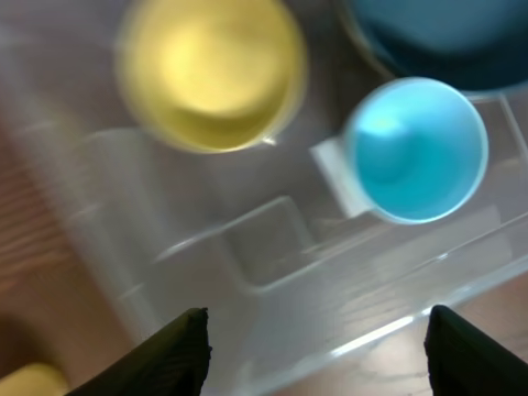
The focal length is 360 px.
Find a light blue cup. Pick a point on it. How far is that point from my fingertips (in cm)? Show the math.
Where the fingertips would meet: at (305, 325), depth ≈ 9.5 cm
Light blue cup: at (415, 128), depth ≈ 26.2 cm
Ahead = object depth − fingertip depth = 26.2 − 9.5 = 16.7 cm
Right of the fingertips ≈ 7.9 cm
Down from the fingertips ≈ -8.6 cm
Straight-line distance = √(ahead² + right² + down²) = √(16.7² + 7.9² + (-8.6)²) = 20.4 cm
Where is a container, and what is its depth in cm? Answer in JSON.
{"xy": [220, 232], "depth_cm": 32.8}
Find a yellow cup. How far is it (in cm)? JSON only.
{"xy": [212, 69], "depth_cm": 28.5}
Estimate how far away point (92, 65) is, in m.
0.310
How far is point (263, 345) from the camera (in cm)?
34.2
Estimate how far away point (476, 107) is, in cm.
30.7
